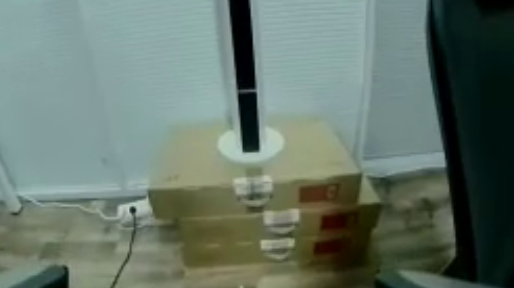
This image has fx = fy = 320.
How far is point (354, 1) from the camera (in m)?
1.140
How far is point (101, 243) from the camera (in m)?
1.298
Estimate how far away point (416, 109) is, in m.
1.333
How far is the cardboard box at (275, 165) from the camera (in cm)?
107.6
